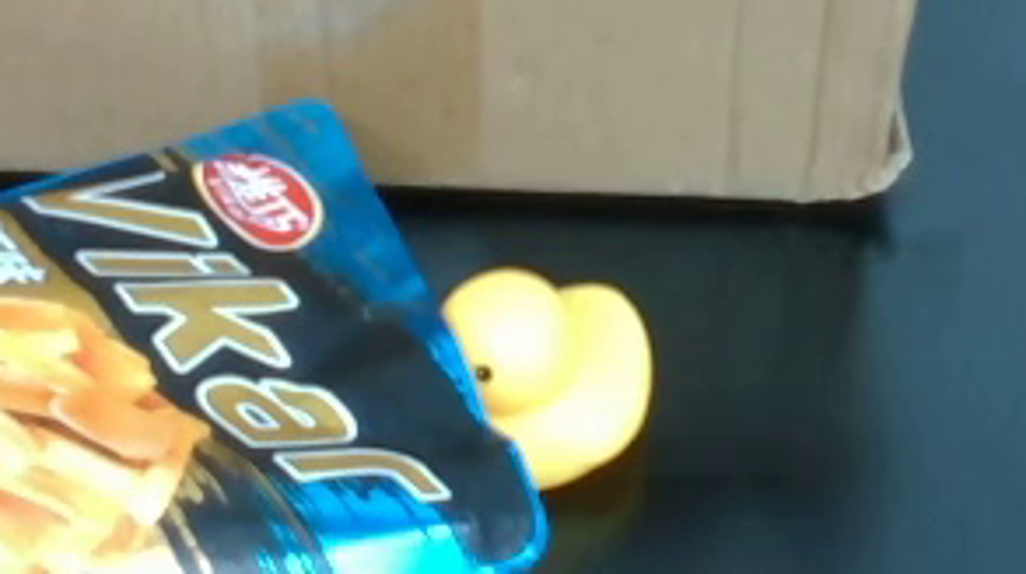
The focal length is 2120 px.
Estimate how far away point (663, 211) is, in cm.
52.4
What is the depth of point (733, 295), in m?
0.502
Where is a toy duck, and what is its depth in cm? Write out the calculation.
Position in the image: (558, 358)
Endpoints: (517, 272), (611, 460)
Apparent size = √((611 - 517)² + (460 - 272)²) = 210 px
Physical size ≈ 4.4 cm
Distance from the camera = focal length × physical size / apparent size = 2120 × 4.4 / 210 = 44.4 cm
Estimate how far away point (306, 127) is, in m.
0.477
